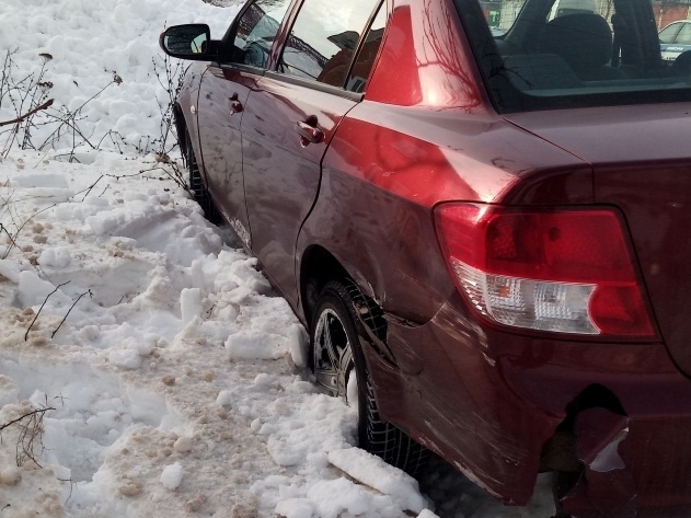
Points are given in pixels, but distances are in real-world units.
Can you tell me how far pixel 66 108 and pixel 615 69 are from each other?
648cm

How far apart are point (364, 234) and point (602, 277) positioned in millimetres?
834

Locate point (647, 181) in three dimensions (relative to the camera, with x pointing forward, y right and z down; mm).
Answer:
(2053, 664, -169)

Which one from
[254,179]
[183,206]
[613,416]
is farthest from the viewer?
[183,206]

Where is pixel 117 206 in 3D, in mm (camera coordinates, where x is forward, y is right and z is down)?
(5267, -1317, -302)

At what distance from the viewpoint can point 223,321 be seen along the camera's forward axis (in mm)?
3975

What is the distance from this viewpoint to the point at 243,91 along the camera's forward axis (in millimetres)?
4184

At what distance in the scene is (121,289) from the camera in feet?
14.3

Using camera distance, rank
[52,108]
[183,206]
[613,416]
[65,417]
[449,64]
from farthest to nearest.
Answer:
[52,108] > [183,206] > [65,417] > [449,64] > [613,416]

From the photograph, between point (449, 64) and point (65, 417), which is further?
point (65, 417)

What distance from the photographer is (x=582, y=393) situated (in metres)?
2.11

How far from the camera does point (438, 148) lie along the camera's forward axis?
94.1 inches

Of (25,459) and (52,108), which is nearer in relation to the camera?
(25,459)

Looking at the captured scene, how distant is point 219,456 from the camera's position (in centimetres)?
298

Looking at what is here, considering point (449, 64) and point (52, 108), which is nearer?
point (449, 64)

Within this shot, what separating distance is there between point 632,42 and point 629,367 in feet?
3.97

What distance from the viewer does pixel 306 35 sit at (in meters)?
3.75

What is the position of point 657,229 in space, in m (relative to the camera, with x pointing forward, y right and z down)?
(2.07, 0.69, -0.06)

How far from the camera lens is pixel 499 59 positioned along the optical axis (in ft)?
8.58

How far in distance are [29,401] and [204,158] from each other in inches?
87.2

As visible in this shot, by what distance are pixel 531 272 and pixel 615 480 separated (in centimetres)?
52

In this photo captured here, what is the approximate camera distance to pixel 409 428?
261 centimetres

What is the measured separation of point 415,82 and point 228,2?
16.9 m
